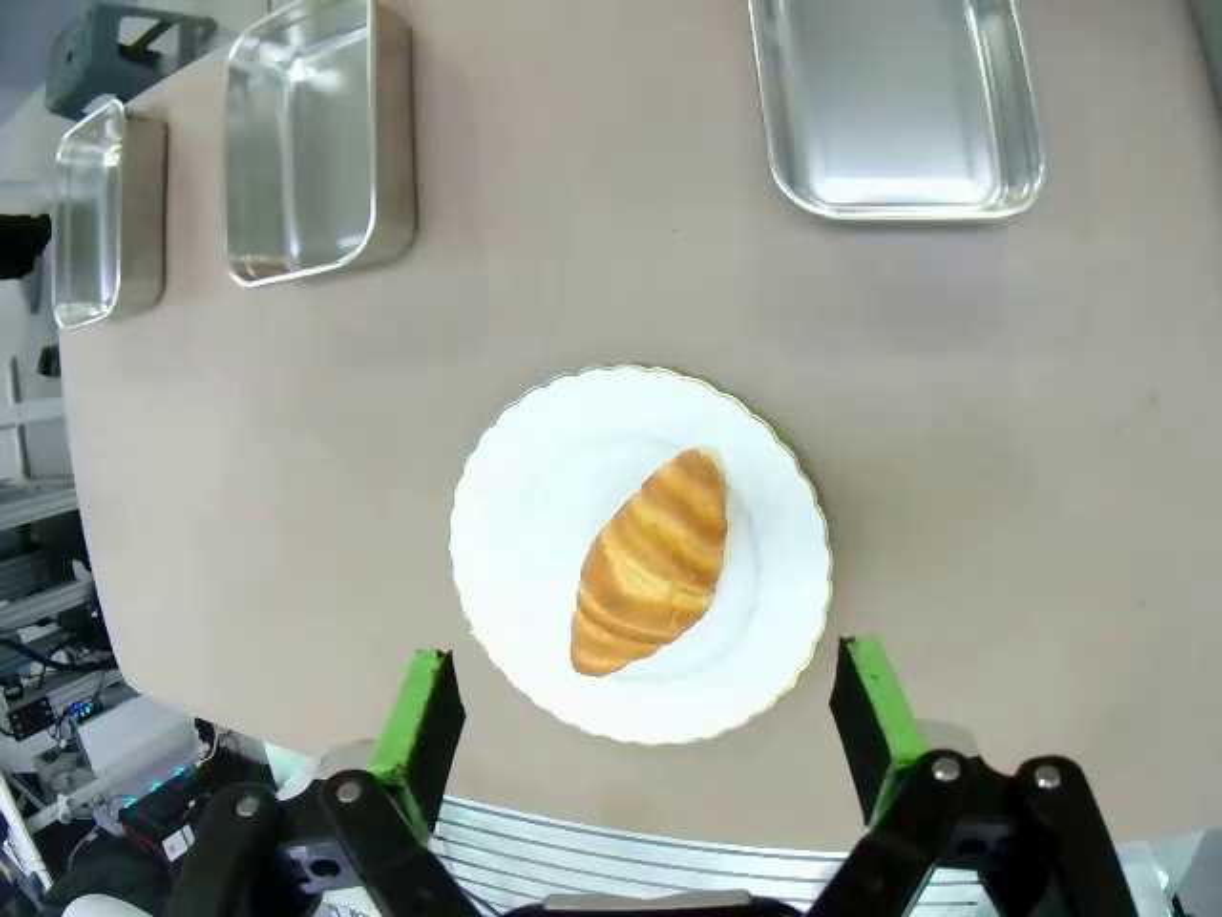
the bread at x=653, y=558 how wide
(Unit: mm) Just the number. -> 69
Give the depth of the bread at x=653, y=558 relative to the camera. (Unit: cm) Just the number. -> 34
